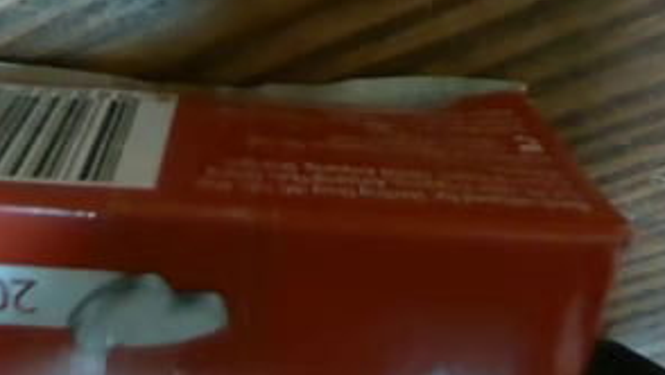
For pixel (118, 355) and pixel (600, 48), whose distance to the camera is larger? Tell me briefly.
I think pixel (600, 48).
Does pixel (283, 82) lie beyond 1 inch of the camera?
yes
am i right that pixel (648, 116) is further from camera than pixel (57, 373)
yes
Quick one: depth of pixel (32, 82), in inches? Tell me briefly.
Pixel (32, 82) sits about 2.9 inches away.
